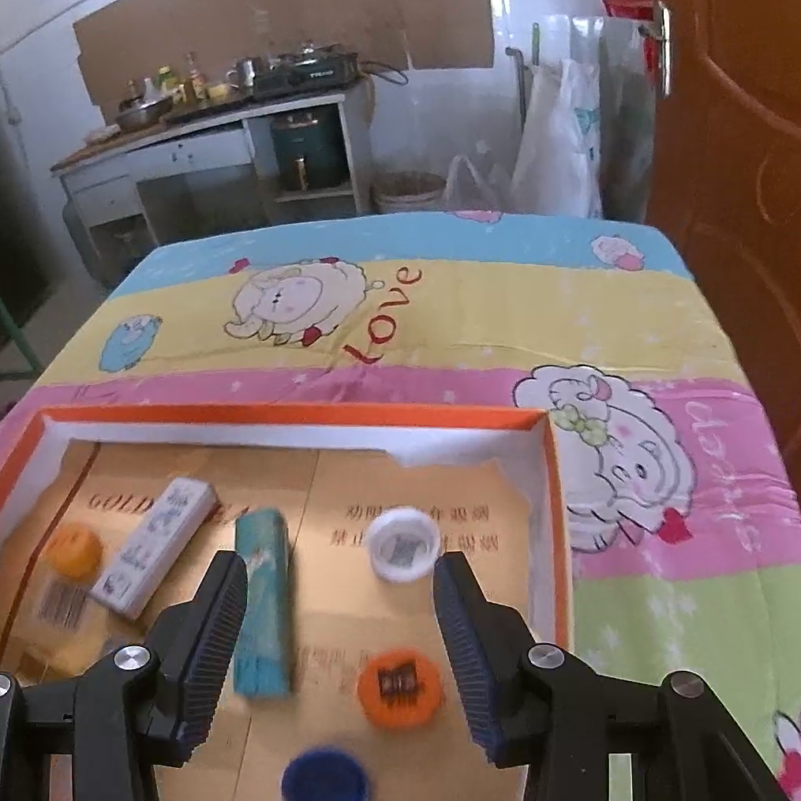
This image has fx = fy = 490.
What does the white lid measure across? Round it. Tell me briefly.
I'd say 0.03 metres.
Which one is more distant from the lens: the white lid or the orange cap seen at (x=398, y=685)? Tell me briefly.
The white lid is farther.
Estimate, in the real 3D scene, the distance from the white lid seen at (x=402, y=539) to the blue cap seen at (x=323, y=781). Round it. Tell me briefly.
Straight line: 0.10 metres.
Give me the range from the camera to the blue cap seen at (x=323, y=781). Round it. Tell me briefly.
Approximately 0.14 metres.
